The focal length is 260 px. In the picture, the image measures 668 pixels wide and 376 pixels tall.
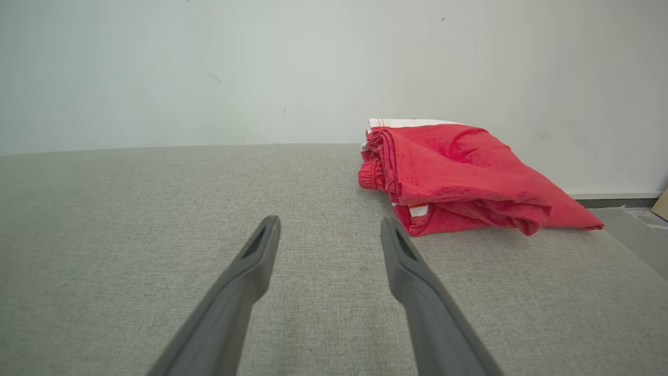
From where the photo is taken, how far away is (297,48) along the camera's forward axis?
578 mm

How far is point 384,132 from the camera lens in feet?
0.862

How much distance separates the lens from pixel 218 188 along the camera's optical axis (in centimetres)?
28.9

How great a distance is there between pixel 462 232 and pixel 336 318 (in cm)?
14.5

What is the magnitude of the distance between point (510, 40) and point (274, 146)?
59.0 centimetres

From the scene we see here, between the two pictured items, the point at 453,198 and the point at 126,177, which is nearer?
the point at 453,198

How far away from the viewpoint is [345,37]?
0.567m

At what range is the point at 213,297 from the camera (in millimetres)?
69

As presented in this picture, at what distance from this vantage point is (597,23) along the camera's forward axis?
549mm

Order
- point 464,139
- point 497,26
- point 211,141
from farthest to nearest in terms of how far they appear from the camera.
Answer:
point 211,141 > point 497,26 > point 464,139

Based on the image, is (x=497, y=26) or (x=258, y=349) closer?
(x=258, y=349)

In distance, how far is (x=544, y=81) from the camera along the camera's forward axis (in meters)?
0.620

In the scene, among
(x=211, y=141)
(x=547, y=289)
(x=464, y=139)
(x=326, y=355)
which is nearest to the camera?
(x=326, y=355)

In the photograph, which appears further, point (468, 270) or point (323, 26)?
point (323, 26)

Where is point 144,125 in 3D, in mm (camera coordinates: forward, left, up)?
(668, 497, 163)

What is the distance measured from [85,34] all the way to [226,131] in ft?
1.215

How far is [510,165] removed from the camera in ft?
0.785

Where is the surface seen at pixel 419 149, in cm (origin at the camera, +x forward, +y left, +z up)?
(25.1, -8.6, 3.7)

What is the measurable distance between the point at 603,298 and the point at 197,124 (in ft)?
2.568

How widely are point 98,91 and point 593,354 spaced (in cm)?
95.8

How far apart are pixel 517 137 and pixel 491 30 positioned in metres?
0.303

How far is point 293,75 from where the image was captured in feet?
1.999

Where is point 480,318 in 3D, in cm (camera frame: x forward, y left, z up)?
(17.4, -10.2, -9.1)
